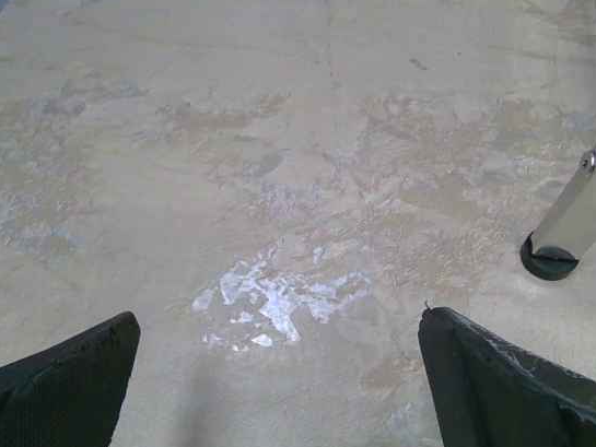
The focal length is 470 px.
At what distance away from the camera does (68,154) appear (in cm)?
25.7

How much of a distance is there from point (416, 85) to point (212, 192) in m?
0.13

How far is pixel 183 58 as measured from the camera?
0.960ft

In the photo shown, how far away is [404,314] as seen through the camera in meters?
0.20

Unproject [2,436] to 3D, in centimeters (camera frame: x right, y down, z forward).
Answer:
(-5.3, 3.9, 8.4)

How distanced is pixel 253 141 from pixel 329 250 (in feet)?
0.26

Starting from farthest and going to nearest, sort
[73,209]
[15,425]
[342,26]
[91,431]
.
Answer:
[342,26] → [73,209] → [91,431] → [15,425]

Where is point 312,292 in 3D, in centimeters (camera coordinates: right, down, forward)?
(0.6, 3.0, 20.4)

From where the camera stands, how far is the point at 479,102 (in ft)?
0.85

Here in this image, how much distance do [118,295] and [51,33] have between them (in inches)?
8.11

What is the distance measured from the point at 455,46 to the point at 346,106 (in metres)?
0.08

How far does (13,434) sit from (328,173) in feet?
0.58

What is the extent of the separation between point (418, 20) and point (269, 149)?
0.450ft

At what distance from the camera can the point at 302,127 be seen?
10.08 inches

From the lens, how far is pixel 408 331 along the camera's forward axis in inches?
7.56

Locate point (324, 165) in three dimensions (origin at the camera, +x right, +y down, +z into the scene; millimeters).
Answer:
(14, -29, 241)

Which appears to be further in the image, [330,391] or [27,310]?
[27,310]

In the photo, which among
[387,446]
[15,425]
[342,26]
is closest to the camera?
[15,425]

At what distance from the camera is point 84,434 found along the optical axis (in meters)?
0.11

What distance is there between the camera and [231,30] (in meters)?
0.30

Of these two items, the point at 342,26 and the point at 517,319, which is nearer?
the point at 517,319

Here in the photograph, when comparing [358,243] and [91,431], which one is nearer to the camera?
[91,431]

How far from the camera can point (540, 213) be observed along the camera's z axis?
0.22 meters
